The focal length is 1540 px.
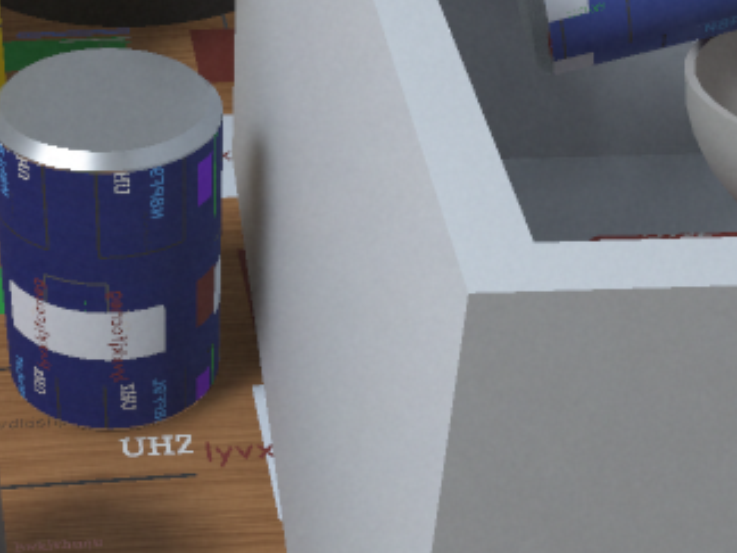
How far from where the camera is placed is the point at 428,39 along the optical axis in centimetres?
28.2

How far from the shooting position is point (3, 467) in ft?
1.64

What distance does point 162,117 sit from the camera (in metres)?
0.47

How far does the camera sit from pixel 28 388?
51.4cm

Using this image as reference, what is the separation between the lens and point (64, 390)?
0.50 metres

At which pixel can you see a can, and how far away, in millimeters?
[110,235], 466 millimeters
